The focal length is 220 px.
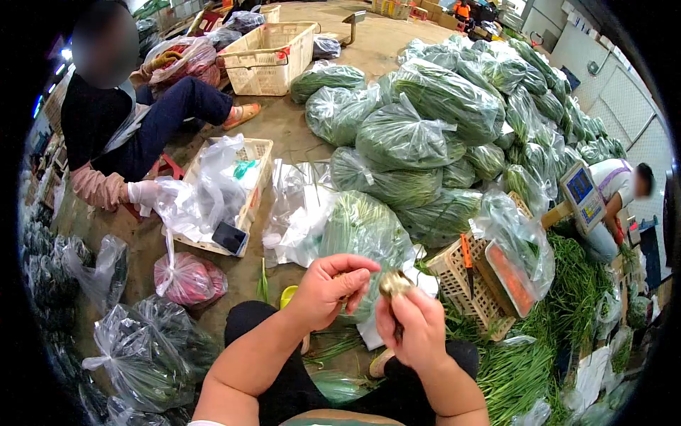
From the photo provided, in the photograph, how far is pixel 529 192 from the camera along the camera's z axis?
29.00 inches

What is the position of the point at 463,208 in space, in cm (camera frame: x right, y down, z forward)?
(44.1, -3.6, 74.7)

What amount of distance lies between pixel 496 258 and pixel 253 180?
2.736 feet

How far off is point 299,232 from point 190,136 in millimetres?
917

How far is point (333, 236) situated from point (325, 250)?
2.34 inches

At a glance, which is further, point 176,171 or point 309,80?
point 309,80

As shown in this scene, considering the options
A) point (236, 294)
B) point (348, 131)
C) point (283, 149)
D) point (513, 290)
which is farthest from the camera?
point (283, 149)

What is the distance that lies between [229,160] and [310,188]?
346 millimetres

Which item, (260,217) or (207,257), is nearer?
(207,257)

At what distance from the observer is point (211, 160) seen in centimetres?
52.5

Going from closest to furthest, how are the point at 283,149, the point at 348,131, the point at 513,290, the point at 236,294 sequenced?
1. the point at 513,290
2. the point at 236,294
3. the point at 348,131
4. the point at 283,149

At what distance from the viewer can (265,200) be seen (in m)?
0.832

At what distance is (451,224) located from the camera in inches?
30.07

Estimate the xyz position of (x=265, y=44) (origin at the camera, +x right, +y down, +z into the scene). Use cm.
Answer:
(-61.9, -130.2, 115.8)

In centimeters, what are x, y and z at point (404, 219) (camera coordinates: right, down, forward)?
(20.4, 0.4, 76.1)

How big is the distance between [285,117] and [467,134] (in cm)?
90.5

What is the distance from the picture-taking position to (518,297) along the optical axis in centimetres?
48.8

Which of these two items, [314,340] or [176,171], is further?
[176,171]

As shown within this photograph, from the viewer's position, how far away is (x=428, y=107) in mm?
636

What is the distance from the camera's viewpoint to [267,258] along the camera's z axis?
745 mm

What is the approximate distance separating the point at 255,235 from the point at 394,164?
0.560 meters

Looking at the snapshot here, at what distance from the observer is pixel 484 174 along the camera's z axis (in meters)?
0.841

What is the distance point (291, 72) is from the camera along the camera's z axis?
107.0 cm
